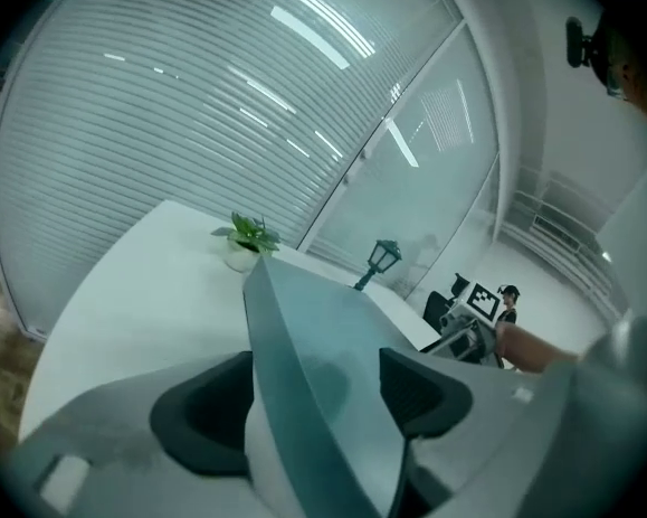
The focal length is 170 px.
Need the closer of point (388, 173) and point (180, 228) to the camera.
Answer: point (180, 228)
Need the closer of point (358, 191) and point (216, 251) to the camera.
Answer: point (216, 251)
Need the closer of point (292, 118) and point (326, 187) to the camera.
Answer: point (292, 118)
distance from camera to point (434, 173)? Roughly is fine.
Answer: 69 centimetres
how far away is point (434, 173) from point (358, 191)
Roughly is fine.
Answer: 47 centimetres
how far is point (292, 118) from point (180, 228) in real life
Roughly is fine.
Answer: 37 centimetres
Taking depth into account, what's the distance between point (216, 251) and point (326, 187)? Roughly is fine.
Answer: 38 centimetres
